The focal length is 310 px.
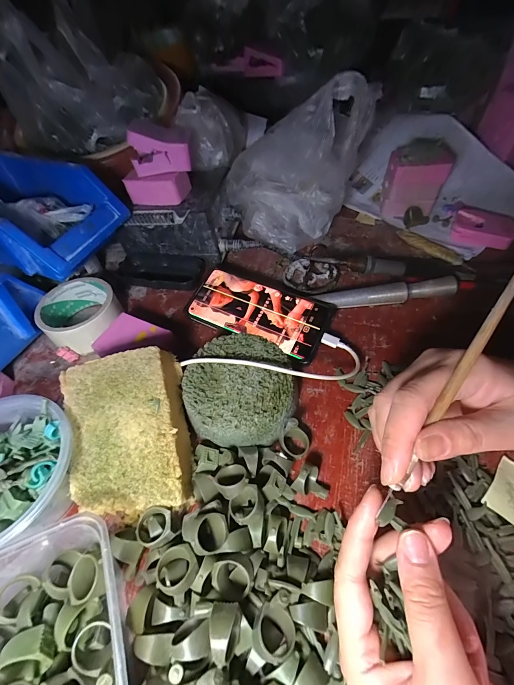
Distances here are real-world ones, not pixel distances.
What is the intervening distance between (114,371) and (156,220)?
0.22 meters

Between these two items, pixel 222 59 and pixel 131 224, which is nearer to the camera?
pixel 131 224

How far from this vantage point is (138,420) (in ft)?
0.83

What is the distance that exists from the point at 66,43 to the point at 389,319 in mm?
529

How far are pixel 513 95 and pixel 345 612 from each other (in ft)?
2.55

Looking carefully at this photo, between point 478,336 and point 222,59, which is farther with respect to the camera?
point 222,59

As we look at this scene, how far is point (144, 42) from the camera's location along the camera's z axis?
52.6cm

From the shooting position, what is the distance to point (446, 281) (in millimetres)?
370

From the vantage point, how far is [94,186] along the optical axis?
35.8 cm

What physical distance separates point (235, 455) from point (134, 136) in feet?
1.15

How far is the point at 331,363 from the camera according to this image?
1.108 feet

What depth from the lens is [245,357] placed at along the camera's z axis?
29.4cm

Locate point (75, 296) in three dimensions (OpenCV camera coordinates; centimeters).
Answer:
(-22.9, -5.8, 39.8)

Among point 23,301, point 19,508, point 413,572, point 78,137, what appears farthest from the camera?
point 78,137

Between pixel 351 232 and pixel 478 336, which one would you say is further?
pixel 351 232

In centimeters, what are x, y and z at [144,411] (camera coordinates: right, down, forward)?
(-9.1, 5.6, 25.4)

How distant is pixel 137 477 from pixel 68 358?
19.0 cm

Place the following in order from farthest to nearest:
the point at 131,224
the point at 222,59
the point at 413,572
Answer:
the point at 222,59, the point at 131,224, the point at 413,572

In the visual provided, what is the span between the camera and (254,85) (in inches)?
20.10

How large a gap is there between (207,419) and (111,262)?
322 mm

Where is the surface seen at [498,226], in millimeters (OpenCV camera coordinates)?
(326, -156, 425)

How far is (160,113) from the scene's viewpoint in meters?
0.44

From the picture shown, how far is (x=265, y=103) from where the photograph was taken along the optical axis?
1.741ft
